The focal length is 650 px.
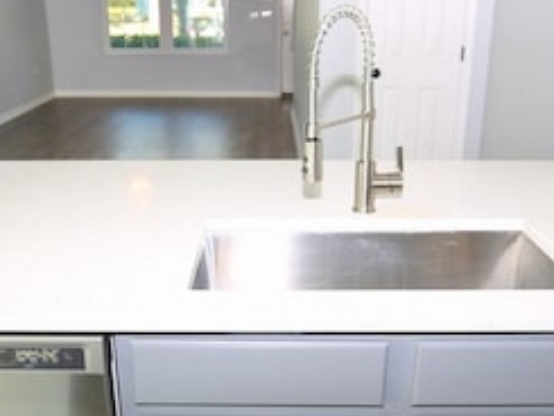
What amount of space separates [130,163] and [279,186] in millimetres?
520

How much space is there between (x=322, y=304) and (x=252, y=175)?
81 cm

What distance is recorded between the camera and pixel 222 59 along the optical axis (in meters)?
9.02

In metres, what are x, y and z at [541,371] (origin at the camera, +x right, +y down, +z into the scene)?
(0.46, 0.28, 1.13)

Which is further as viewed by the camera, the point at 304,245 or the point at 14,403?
the point at 304,245

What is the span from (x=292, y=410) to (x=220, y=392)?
0.13 m

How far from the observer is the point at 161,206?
1609 mm

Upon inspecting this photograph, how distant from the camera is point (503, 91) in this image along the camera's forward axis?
12.6ft

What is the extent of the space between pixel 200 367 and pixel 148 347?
0.10 metres

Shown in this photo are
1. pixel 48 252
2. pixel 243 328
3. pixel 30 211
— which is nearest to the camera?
pixel 243 328

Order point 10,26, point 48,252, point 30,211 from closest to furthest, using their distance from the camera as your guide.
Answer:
point 48,252 < point 30,211 < point 10,26

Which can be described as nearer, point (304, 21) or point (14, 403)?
point (14, 403)

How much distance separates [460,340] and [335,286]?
19.7 inches

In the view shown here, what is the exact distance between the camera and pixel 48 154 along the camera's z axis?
5.94 metres

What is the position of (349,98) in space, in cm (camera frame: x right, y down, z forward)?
(47, -72, 434)

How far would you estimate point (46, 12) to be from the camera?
28.6 feet

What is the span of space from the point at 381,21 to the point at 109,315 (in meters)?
3.39

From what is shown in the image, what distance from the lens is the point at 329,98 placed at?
440 cm

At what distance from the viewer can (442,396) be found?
114cm

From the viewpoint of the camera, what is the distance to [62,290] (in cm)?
115

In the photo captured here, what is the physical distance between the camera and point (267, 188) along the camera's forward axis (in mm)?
1750

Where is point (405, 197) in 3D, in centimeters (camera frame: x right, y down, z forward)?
(33, -2, 171)

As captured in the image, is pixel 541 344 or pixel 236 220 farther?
pixel 236 220
